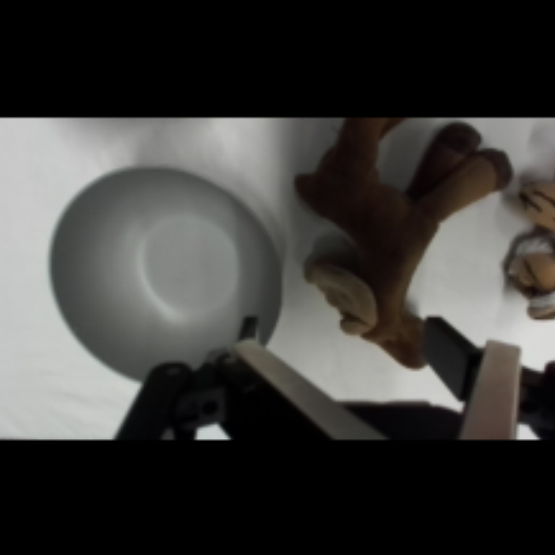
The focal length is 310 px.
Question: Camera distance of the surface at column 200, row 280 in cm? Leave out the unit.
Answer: 28.4

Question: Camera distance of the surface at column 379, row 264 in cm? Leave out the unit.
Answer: 22.5

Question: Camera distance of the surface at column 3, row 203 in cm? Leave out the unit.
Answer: 27.7

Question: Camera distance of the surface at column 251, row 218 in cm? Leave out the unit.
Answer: 24.8

